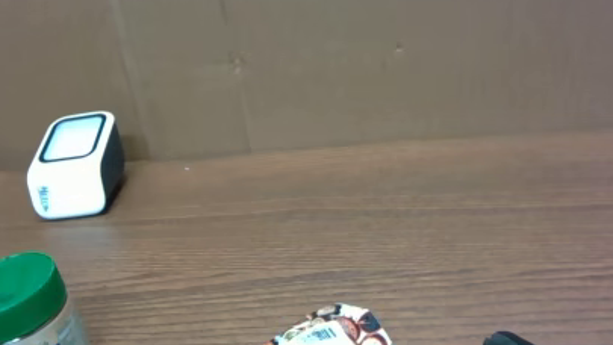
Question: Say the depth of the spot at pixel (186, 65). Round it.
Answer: 61 cm

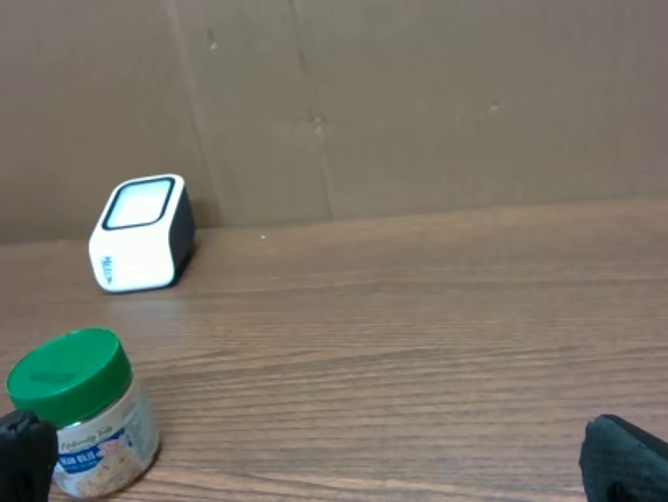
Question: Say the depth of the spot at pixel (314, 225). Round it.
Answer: 65 cm

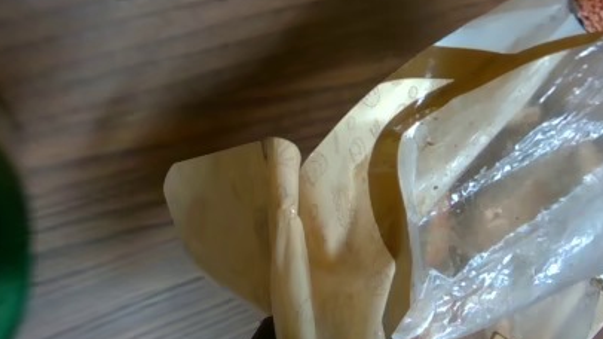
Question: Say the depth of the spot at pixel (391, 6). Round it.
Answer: 22 cm

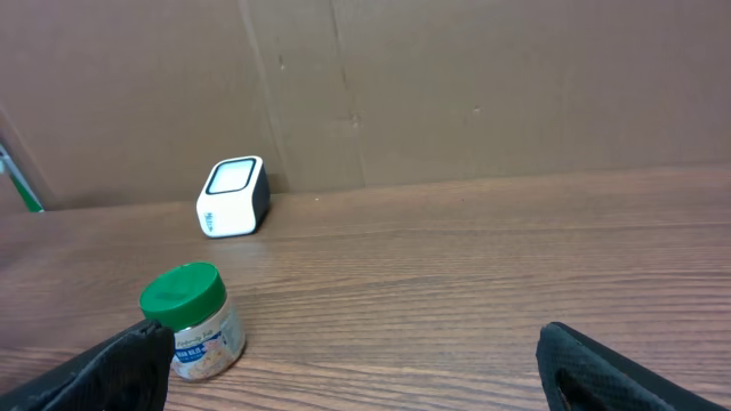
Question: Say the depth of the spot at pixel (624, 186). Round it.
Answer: 51 cm

